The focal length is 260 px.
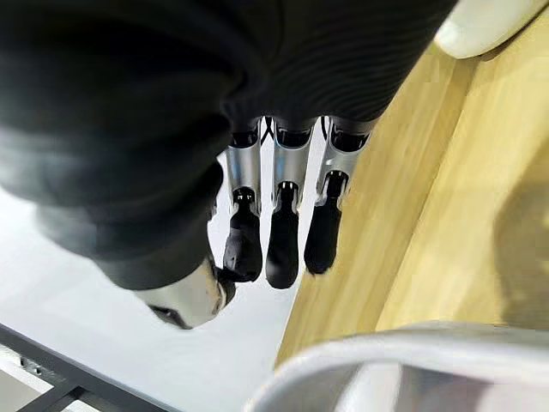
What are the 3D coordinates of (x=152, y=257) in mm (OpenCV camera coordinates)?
(-27, 10, 61)

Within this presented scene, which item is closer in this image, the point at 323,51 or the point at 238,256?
the point at 323,51

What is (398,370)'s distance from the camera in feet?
0.422

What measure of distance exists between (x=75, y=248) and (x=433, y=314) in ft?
0.535

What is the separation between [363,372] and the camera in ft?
0.455

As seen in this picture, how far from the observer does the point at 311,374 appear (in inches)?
4.75

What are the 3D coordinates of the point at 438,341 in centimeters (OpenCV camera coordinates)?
(4.2, 3.1, 6.4)

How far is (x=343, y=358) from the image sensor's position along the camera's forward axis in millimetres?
95

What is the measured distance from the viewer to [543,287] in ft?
0.258

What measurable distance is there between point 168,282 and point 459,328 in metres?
0.087

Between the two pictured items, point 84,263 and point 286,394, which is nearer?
point 286,394

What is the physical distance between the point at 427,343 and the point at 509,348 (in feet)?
0.059

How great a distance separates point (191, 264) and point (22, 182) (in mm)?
40

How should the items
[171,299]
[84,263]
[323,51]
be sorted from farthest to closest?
1. [84,263]
2. [171,299]
3. [323,51]

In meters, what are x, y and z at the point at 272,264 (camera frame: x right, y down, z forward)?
(0.003, 0.023, 0.121)

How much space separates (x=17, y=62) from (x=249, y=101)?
0.133 feet

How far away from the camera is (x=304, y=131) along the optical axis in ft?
0.386

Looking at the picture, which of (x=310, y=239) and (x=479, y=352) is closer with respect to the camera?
(x=479, y=352)

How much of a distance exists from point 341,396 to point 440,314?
0.065 metres

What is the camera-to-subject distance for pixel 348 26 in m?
0.045

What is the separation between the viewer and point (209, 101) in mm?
49

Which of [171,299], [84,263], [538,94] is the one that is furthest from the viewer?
[84,263]

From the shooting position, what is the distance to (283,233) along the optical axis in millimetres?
130
